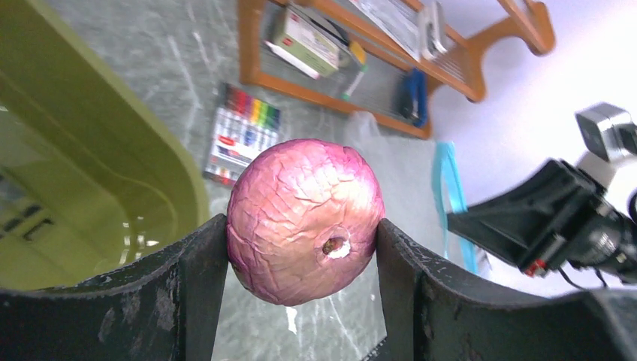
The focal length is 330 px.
farther from camera: the spot at [128, 180] than the spot at [282, 224]? Write 1 for yes and 0 for no. 1
Depth reading at the spot at [81, 98], in cm? Tell me briefly. Looks like 22.8 cm.
From the spot at [158, 283], how far is the spot at [360, 287], in cm? Answer in a sentence. I'd say 50.9 cm.
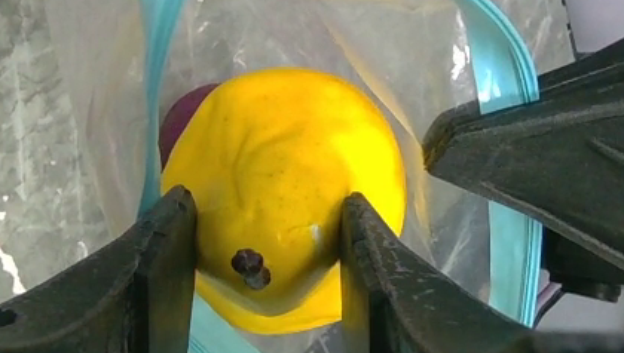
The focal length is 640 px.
farther from camera: the spot at [253, 278] than the spot at [510, 241]? Write 1 for yes and 0 for no. 0
Depth reading at the spot at [186, 82], in cm? Tell me briefly. Looks like 37.5 cm.
From the spot at [253, 278], how far is the spot at [510, 241], in cm? Answer in a sentence. I'd say 7.7 cm.
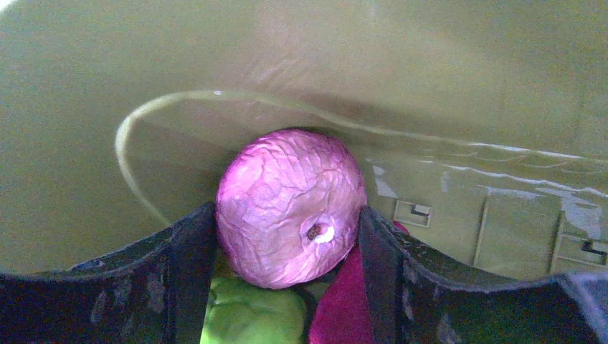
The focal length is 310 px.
Depth reading at the spot at [97, 202], in cm? Tell me briefly. Looks like 10.9 cm.
From the spot at [97, 202], how far is the spot at [190, 266], in cm? Answer in a sentence. I'd say 4.1 cm.
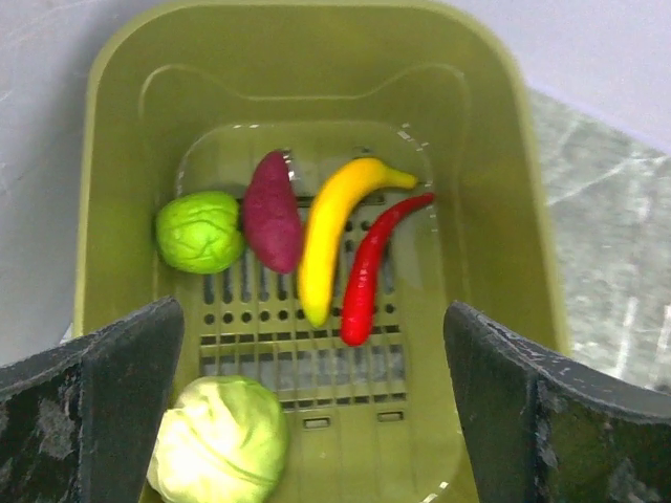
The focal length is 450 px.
Depth reading at the spot at [520, 140], in cm? Tell me briefly. Looks like 29.4 cm.
From the spot at [180, 476], how far is the spot at [439, 284], in cm? Answer in a sentence. I'd say 25.9 cm.
